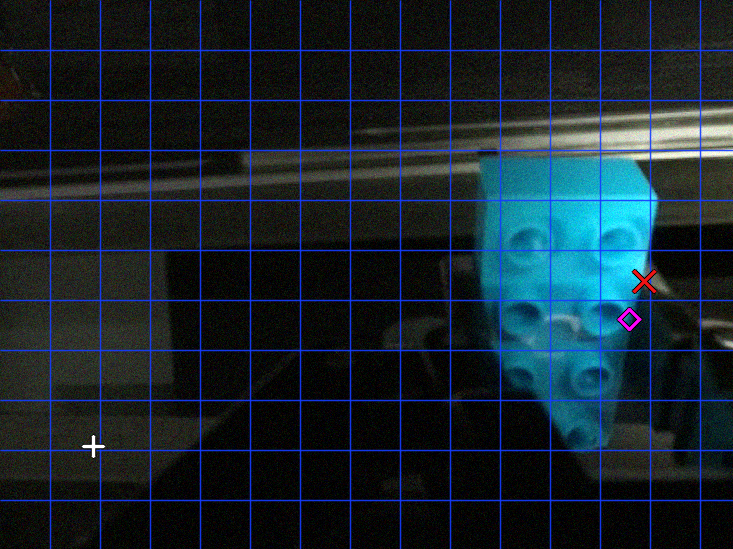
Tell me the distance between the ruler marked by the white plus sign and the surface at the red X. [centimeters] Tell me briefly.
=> Estimated: 20.1 centimetres.
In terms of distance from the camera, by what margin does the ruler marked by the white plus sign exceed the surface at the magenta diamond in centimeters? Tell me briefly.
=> About 11.9 centimetres.
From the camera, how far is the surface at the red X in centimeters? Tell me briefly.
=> That's 14.9 centimetres.
